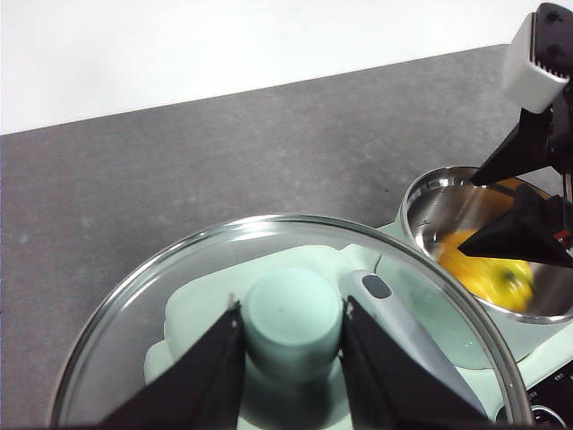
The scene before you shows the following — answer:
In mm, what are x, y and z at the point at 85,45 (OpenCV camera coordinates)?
(-263, -216, 517)

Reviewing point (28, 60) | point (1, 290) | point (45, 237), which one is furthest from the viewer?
point (28, 60)

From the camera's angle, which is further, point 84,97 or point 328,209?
point 84,97

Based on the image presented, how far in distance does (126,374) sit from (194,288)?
41 mm

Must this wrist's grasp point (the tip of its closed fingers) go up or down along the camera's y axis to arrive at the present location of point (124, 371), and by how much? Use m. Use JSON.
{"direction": "down", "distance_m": 0.029}

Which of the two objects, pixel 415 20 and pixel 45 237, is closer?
pixel 45 237

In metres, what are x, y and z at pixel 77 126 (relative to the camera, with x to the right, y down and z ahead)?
(-0.302, -0.124, 0.573)

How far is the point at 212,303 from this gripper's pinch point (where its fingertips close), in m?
0.06

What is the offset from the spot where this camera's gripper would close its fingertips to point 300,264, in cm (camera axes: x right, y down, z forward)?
(0.2, -0.6, 6.9)

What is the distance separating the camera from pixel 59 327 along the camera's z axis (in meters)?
0.38

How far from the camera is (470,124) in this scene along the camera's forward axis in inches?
27.04

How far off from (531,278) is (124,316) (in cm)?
33.5

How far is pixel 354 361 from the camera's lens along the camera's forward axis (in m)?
0.09

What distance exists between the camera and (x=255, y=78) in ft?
2.22

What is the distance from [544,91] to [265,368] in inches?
8.43

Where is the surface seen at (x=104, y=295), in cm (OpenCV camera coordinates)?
(-18.6, 7.9, 40.3)

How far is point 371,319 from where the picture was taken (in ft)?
0.34

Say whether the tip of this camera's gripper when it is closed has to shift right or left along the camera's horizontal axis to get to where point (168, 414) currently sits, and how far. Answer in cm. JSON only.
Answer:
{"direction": "left", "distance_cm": 2.2}

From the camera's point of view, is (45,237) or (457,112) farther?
(457,112)

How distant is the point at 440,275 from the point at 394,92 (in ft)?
2.05

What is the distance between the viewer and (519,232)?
0.28m

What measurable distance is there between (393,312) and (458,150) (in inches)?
20.58

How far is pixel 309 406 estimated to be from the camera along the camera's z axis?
113 mm

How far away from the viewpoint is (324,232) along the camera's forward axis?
0.627 ft

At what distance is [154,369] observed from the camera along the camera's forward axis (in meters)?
0.16

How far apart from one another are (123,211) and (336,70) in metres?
0.47

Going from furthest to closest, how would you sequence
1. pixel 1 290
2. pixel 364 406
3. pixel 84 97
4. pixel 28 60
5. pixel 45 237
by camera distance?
pixel 84 97
pixel 28 60
pixel 45 237
pixel 1 290
pixel 364 406
